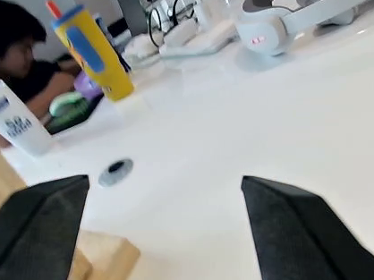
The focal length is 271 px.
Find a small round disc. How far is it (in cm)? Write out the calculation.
Location: (115, 172)
Edges: (103, 185), (129, 159)
Apparent span = √((129 - 103)² + (185 - 159)²) = 37 px
Real span ≈ 5.4 cm
Depth = focal length × real span / apparent span = 271 × 5.4 / 37 = 39.6 cm
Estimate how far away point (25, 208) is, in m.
0.070
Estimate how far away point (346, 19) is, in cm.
35.2
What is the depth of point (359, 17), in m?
0.352
